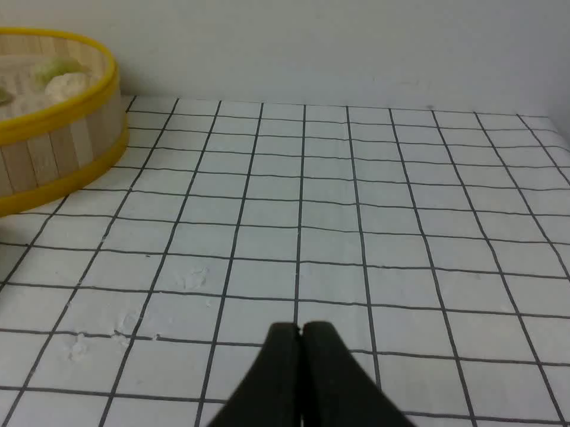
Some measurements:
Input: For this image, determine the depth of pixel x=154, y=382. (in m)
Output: 0.280 m.
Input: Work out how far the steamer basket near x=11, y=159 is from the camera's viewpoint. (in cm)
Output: 36.3 cm.
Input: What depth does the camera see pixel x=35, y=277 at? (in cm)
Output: 33.9 cm.
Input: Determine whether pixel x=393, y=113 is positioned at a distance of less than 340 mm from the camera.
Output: No.
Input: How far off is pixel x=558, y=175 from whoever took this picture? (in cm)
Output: 48.4 cm.
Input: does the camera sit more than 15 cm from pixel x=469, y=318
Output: Yes.
